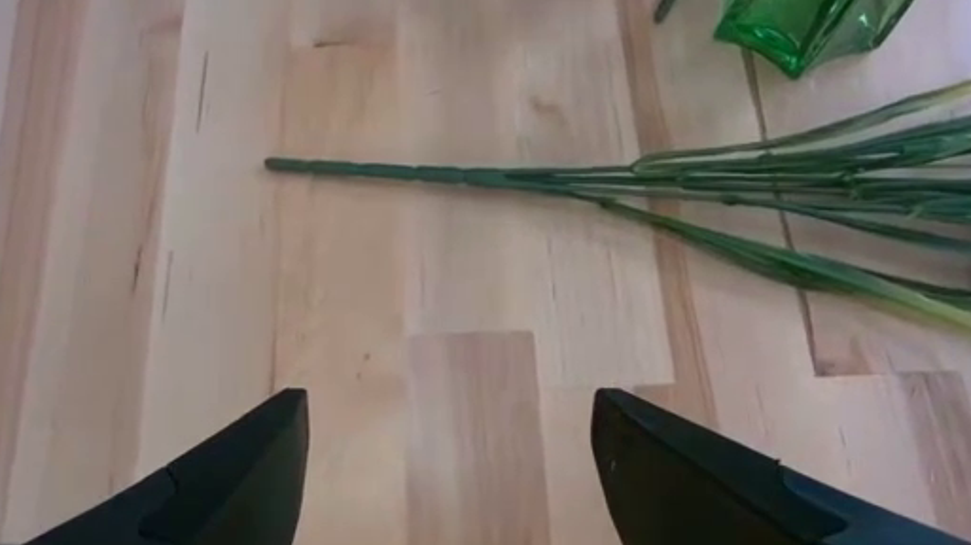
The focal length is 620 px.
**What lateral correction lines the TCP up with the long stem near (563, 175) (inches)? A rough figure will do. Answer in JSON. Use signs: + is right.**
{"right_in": 2}

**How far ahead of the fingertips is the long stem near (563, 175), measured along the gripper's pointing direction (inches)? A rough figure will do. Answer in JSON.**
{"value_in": 5}

